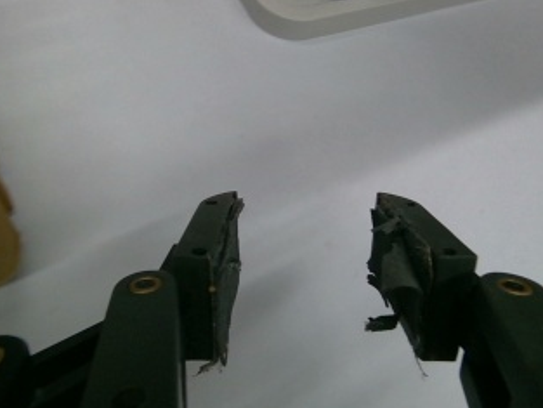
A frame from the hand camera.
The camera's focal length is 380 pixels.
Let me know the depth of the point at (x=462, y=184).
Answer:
approximately 6.8 inches
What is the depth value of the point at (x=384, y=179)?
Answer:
approximately 6.5 inches
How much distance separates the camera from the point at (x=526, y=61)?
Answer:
approximately 8.7 inches
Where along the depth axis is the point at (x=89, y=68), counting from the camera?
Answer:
approximately 6.2 inches
